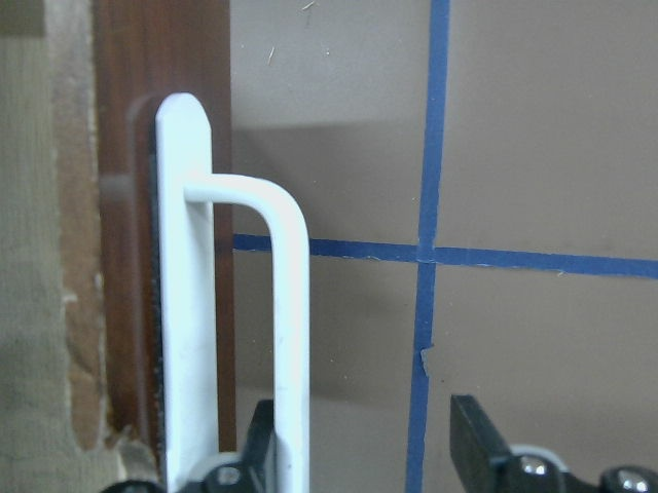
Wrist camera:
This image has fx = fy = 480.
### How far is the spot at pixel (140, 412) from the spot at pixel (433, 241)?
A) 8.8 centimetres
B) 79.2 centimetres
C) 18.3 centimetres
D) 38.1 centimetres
C

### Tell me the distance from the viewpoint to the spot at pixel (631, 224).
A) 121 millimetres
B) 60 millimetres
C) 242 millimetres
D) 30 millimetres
C

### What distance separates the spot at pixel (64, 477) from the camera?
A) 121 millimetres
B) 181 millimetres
B

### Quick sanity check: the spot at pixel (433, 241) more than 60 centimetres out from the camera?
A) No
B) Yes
A

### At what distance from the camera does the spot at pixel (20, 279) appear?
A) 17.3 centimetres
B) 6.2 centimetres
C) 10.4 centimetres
A

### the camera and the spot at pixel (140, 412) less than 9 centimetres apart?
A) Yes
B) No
B

